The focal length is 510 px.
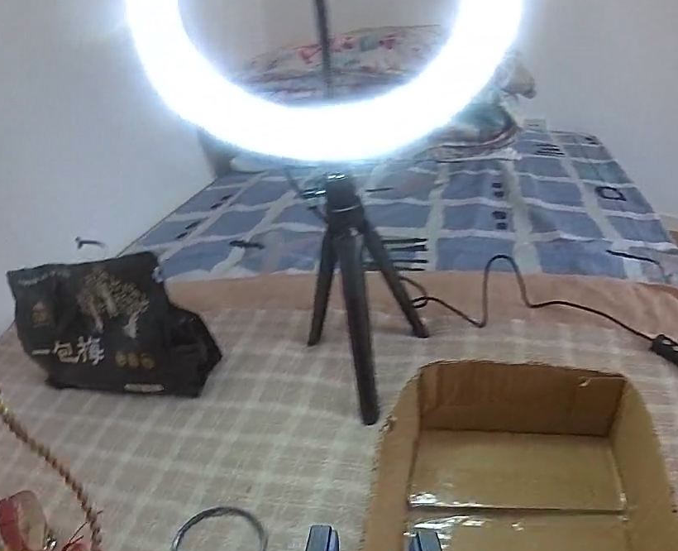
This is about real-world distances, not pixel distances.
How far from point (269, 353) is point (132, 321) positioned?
145 millimetres

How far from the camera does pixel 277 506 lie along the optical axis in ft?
1.115

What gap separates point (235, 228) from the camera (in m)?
0.913

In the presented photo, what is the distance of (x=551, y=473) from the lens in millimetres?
321

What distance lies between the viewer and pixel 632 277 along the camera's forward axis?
0.600 meters

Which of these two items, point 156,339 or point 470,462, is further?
point 156,339

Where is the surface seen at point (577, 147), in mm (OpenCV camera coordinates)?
(630, -382, 1259)

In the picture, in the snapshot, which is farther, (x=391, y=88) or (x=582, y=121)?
(x=582, y=121)

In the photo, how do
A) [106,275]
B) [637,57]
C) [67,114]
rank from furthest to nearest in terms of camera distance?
[637,57] → [67,114] → [106,275]

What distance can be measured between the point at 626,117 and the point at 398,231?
1.109 m

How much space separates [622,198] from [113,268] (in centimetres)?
90.5

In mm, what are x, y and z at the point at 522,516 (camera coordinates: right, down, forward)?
(123, 155, 293)

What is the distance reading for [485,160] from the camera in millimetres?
1136

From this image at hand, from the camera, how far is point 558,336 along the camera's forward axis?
0.478 m

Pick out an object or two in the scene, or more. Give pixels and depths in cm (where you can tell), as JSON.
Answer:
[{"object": "black printed bag", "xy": [114, 335], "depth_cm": 47.4}, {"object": "open cardboard box", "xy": [527, 496], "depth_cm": 30.6}, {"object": "red bracelet", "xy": [19, 521]}, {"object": "black ring bangle", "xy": [219, 548]}, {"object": "tripod", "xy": [342, 212], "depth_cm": 40.5}]

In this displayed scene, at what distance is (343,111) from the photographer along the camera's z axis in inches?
13.84

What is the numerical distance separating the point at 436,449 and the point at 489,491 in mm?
56

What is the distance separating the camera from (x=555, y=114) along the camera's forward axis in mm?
1483
